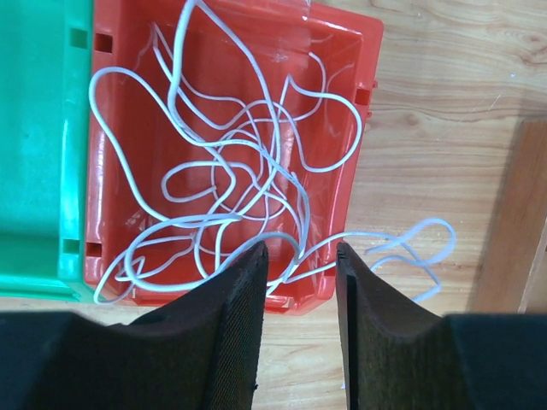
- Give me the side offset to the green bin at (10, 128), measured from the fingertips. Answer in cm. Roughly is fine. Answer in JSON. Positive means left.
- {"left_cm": 18}
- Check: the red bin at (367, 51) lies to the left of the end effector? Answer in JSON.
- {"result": false}
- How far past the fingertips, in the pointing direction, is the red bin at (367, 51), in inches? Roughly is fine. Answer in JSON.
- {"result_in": 3}
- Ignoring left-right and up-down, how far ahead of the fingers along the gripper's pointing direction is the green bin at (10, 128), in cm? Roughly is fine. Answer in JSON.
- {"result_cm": 9}
